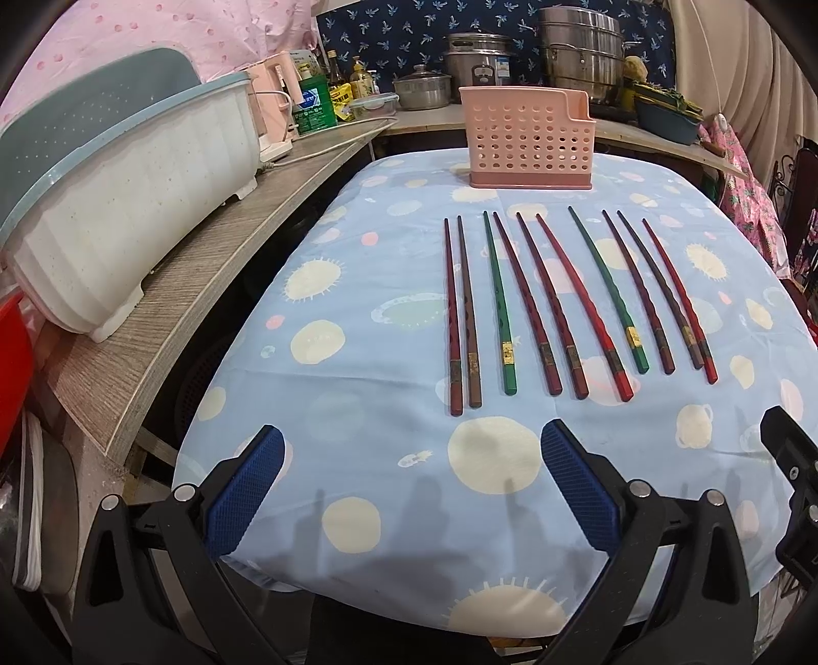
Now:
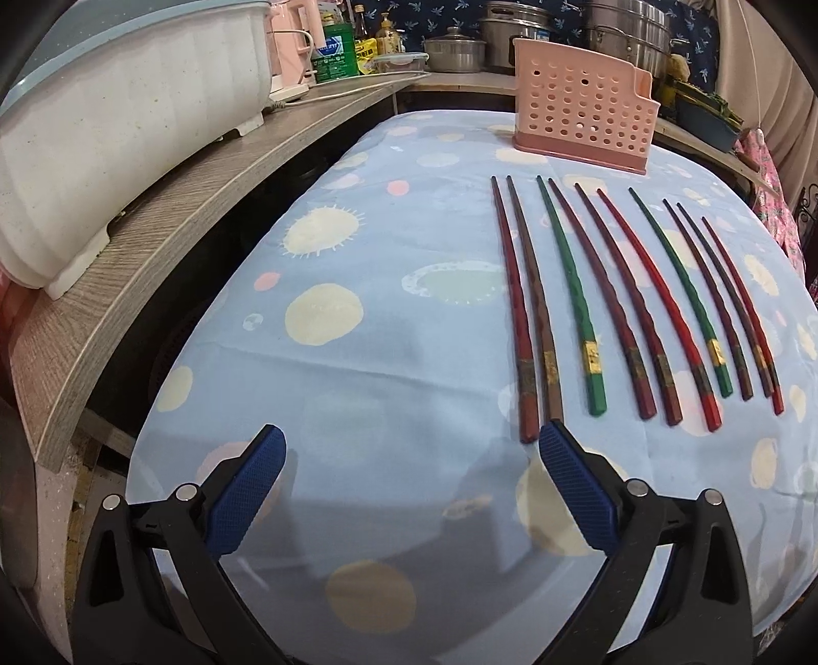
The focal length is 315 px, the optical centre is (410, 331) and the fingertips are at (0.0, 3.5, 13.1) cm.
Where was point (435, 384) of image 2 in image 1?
[394, 382]
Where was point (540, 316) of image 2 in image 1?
[468, 328]
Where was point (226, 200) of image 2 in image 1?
[239, 262]
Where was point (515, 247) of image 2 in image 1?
[456, 278]
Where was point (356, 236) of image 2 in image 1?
[338, 282]
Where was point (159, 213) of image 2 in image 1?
[185, 272]
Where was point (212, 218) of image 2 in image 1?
[230, 276]
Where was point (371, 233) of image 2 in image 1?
[350, 279]
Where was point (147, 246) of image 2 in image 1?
[183, 300]
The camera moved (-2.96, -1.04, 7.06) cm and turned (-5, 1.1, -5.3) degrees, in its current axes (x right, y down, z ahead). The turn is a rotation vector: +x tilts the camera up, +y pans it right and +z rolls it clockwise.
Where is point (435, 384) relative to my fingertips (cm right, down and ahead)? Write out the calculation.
Same point in image 1: (394, 382)
Lens distortion: small
Corrected for the turn = (394, 382) rotated by (5, -1.1, 5.3) degrees = (385, 352)
Shift in x = 385 − 435 = -50 px
Pixels from centre = 385 − 410 = -25 px
Depth = (focal length × move right − pixels from centre × move ahead) ÷ shift = (315 × (-2.96) − (-25) × 7.06) ÷ (-50) = (-932.4 − (-176.5)) ÷ (-50) = -755.9 ÷ (-50) = 15.1 cm
Right of the camera = (x − centre x) × depth ÷ focal length = (435 − 410) × 15.1 ÷ 315 = 1.2 cm
Down from the camera = (y − centre y) × depth ÷ focal length = (384 − 331) × 15.1 ÷ 315 = 2.5 cm
Offset = (right, down, depth) − fingertips = (1.2, 2.5, 15.1) − (0.0, 3.5, 13.1) = (1.2, -1.0, 2.0) cm
If I closed now, would that point be between the fingertips? no
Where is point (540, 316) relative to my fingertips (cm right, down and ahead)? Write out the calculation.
Same point in image 1: (468, 328)
Lens distortion: too large to triangulate
Estimated depth ≈ 16.1 cm
Right of the camera ≈ 7.1 cm
Down from the camera ≈ -0.8 cm
Offset = (right, down, depth) − fingertips = (7.1, -0.8, 16.1) − (0.0, 3.5, 13.1) = (7.1, -4.3, 3.0) cm
If I closed now, would that point be between the fingertips? no
